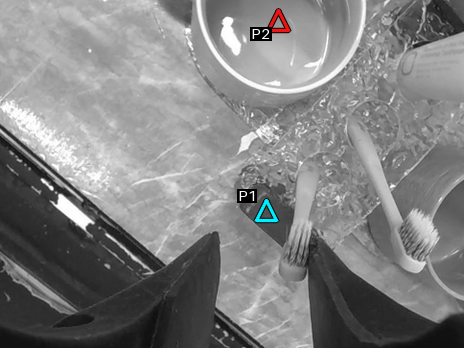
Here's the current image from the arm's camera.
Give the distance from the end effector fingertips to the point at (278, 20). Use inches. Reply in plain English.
Distance from the fingertips to the point at (278, 20): 8.2 inches.
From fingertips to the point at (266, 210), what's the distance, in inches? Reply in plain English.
Distance from the fingertips to the point at (266, 210): 3.9 inches.
